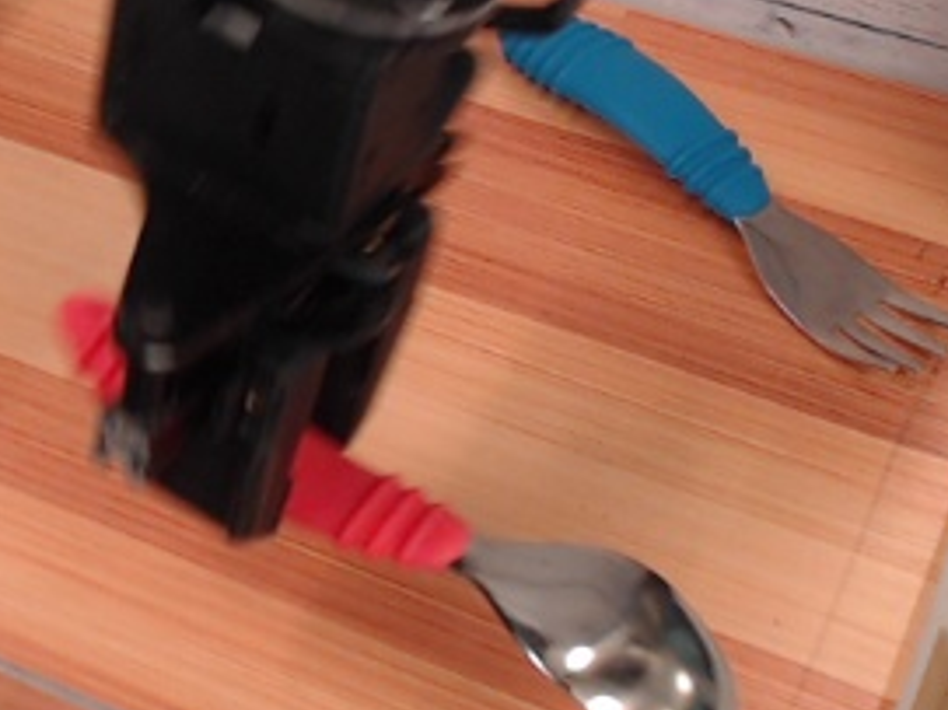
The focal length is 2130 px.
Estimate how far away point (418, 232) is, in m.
0.363
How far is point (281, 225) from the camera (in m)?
0.331
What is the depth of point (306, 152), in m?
0.324
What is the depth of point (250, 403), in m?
0.336
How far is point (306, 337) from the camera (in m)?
0.336
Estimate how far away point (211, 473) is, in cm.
36.4
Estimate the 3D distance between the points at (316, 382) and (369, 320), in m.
0.021
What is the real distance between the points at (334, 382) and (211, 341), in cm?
5.7
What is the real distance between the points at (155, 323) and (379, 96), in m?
0.047
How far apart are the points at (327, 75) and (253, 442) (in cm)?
6.4
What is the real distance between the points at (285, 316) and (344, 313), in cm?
4.0
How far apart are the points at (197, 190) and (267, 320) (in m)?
0.023
